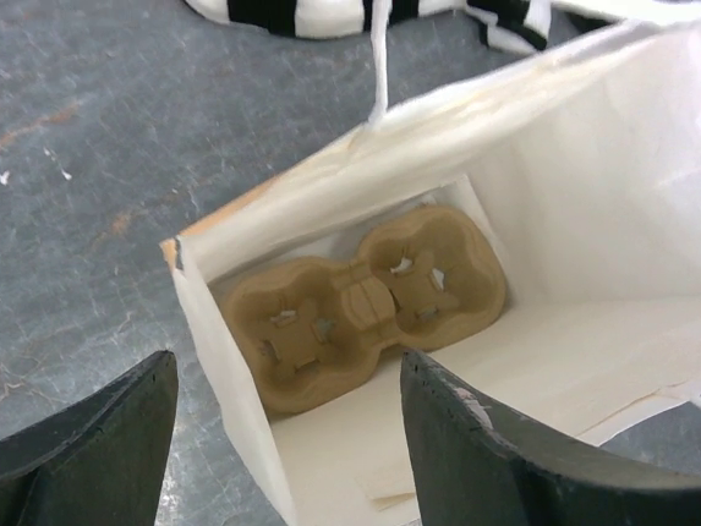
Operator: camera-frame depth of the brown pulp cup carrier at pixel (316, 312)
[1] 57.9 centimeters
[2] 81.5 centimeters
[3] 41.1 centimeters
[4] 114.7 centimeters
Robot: 3
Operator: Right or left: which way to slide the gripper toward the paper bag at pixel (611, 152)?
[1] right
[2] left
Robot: 1
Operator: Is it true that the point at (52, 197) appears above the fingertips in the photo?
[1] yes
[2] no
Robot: 1
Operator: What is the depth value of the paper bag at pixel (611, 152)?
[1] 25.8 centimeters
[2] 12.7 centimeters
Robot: 1
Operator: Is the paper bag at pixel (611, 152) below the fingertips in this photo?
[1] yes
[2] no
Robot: 2
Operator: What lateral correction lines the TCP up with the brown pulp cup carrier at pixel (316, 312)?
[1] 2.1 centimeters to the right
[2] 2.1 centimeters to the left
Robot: 1
